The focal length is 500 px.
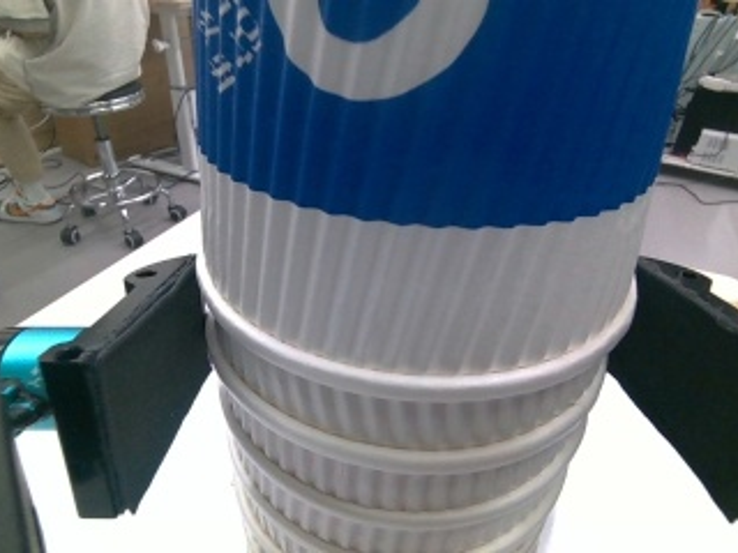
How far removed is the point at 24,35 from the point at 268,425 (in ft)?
5.705

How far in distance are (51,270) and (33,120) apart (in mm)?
570

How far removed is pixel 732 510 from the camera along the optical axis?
0.069 meters

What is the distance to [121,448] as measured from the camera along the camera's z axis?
66 millimetres

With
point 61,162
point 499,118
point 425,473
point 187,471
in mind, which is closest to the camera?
point 499,118

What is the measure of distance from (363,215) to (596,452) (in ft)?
1.024

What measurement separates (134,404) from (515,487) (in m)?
0.057

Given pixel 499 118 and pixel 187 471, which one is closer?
pixel 499 118

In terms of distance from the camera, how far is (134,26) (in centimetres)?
150.4

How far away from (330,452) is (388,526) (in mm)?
17

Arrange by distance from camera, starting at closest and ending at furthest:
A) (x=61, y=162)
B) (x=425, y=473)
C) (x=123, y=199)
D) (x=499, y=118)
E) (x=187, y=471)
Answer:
(x=499, y=118), (x=425, y=473), (x=187, y=471), (x=123, y=199), (x=61, y=162)

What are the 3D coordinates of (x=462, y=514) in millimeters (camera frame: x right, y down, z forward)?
(14, 35, 74)

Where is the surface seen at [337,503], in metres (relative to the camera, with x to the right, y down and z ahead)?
(-0.005, 0.034, 0.075)

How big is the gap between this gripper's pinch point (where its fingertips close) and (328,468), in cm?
4.9

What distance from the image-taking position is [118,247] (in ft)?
5.591

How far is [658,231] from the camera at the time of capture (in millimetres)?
1961

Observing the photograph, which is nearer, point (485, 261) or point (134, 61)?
point (485, 261)

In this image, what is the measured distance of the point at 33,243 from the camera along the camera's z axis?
5.625ft

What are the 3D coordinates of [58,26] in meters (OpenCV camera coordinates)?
(-0.832, -0.672, 1.321)

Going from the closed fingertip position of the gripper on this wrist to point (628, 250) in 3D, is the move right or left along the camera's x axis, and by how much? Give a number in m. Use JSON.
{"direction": "right", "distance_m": 0.023}

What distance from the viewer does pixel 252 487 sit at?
0.088m

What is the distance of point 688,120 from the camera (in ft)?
7.832

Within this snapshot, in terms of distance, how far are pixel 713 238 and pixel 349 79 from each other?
230.8 cm

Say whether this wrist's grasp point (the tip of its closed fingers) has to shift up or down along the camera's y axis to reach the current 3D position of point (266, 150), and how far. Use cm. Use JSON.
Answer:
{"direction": "up", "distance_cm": 2.0}

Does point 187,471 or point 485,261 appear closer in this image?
point 485,261

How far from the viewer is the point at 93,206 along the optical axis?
1.792m

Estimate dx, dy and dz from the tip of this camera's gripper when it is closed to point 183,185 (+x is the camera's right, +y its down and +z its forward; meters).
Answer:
(-0.810, -0.401, 2.034)
